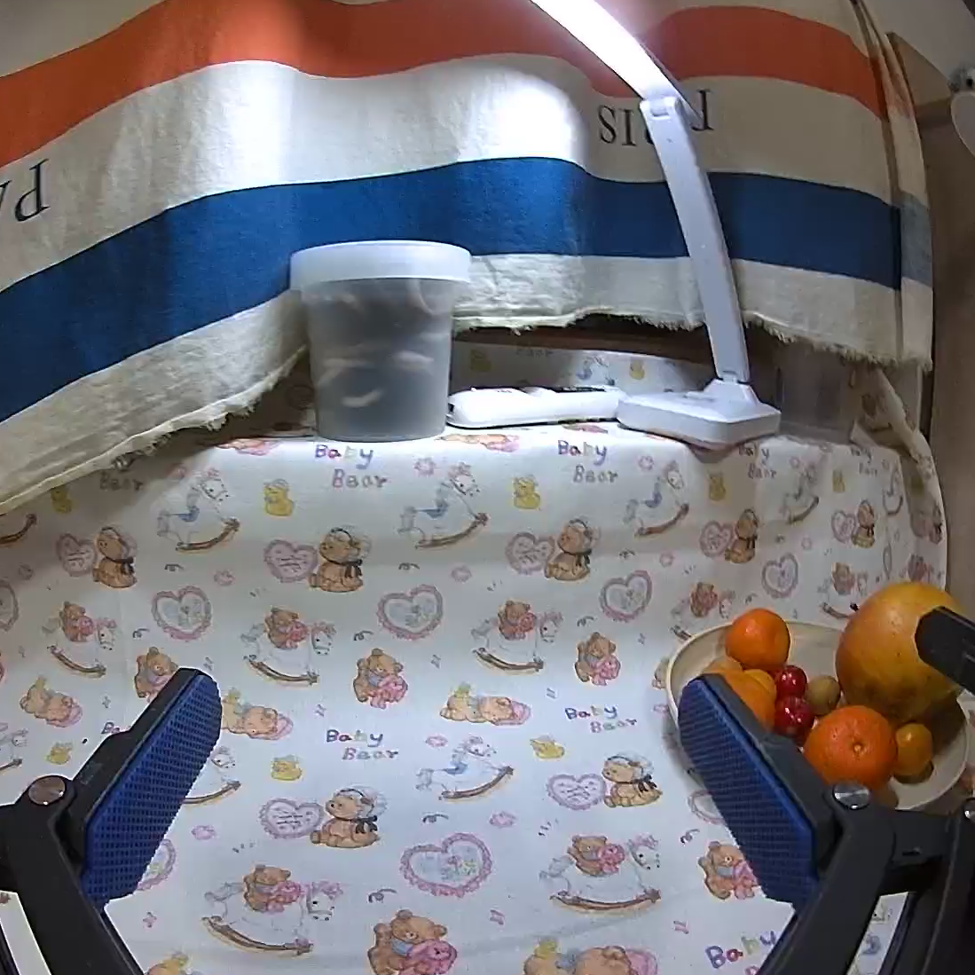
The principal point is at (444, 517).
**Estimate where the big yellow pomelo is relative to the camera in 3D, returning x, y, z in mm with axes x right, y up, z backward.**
225, -70, -206

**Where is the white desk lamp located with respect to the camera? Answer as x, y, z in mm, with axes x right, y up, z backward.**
158, 63, -304

